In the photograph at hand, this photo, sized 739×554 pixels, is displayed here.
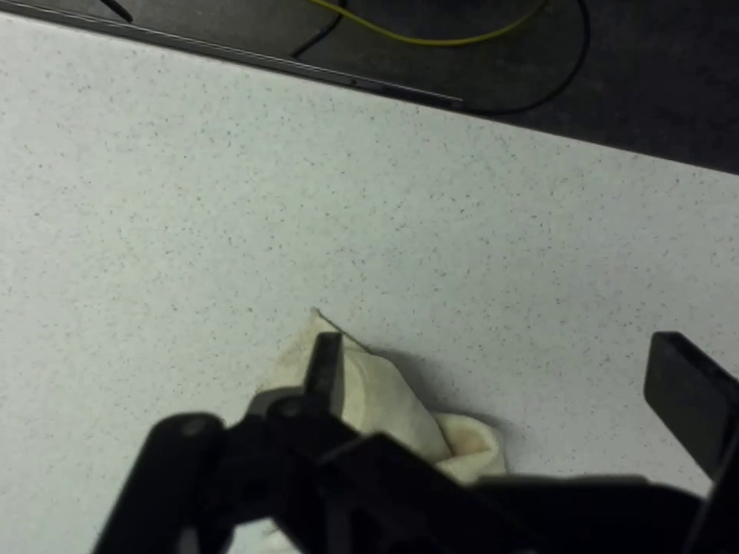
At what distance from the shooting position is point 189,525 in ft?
0.281

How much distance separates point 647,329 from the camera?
351 mm

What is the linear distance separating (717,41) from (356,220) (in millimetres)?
1084

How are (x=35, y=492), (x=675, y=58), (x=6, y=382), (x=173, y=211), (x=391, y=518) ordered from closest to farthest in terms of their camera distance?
1. (x=391, y=518)
2. (x=173, y=211)
3. (x=6, y=382)
4. (x=35, y=492)
5. (x=675, y=58)

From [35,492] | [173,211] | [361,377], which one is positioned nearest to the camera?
[361,377]

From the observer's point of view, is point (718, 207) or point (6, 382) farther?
point (6, 382)

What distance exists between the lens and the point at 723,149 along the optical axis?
1.136 metres

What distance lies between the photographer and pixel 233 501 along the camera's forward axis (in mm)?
112

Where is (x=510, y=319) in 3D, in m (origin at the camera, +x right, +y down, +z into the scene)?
(0.089, 0.027, 0.355)

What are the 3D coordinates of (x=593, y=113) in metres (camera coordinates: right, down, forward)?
(0.452, -0.330, 1.129)

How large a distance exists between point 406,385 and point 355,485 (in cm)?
25.7

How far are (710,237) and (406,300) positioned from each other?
0.184 metres

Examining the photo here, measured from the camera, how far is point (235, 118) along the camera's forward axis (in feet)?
1.072

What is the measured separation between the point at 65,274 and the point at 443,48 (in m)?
0.931

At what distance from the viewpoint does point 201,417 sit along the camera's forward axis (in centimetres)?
11.1

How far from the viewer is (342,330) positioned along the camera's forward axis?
14.42 inches

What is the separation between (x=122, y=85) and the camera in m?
0.325

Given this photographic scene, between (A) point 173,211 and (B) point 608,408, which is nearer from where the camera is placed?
(A) point 173,211

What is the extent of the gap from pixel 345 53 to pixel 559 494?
114.8 cm

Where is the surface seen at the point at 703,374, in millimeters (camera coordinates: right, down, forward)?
(77, 22, 128)

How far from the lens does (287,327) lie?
0.368 m

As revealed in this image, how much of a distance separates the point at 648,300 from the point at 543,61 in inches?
35.15
